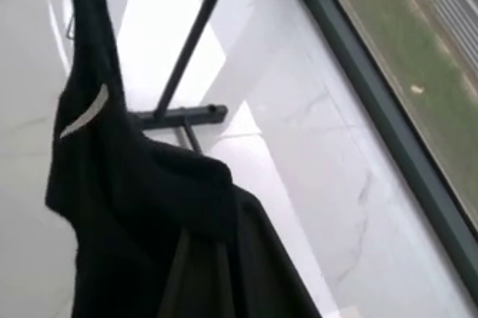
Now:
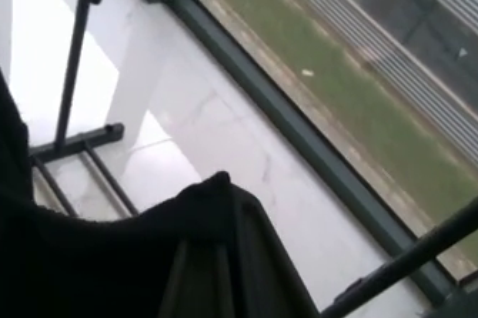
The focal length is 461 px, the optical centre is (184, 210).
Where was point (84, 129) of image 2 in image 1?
[186, 104]
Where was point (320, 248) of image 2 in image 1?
[404, 285]
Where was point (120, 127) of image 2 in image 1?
[223, 110]
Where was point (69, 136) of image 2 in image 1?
[170, 108]
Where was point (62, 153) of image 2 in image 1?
[160, 124]
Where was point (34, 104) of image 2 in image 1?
[142, 68]
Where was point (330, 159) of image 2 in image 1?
[438, 191]
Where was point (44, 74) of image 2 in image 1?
[159, 40]
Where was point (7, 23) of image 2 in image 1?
out of view
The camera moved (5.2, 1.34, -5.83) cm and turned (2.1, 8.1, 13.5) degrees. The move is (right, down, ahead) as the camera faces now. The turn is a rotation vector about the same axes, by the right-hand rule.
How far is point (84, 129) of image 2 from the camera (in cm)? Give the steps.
In image 1: (186, 104)
Lens distortion: small
Corrected for the turn = (186, 104) rotated by (-2.1, -8.1, -13.5) degrees = (98, 130)
Parallax in x = 98 - 84 = 14 px
Pixels from centre = 98 - 184 = -86 px
Depth = (focal length * move right - pixels from centre * move ahead) / parallax = (461 * 5.2 - (-86) * (-5.83)) / 14 = (2397.2 - 501.38) / 14 = 1895.82 / 14 = 135.4 cm
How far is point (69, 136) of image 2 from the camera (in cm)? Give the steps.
In image 1: (170, 108)
Lens distortion: small
Corrected for the turn = (170, 108) rotated by (-2.1, -8.1, -13.5) degrees = (83, 138)
Parallax in x = 83 - 69 = 14 px
Pixels from centre = 83 - 184 = -101 px
Depth = (focal length * move right - pixels from centre * move ahead) / parallax = (461 * 5.2 - (-101) * (-5.83)) / 14 = (2397.2 - 588.83) / 14 = 1808.37 / 14 = 129.2 cm
